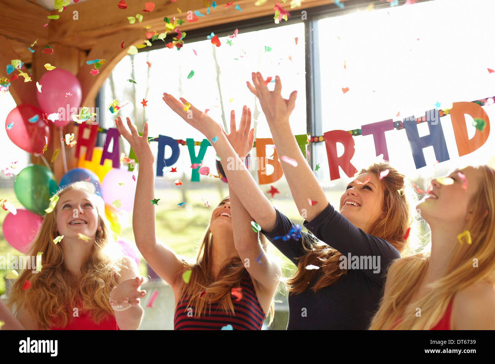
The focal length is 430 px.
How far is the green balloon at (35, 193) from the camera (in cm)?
220.3
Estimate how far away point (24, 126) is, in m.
2.240
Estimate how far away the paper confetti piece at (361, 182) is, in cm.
150.9
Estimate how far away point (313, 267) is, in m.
1.408
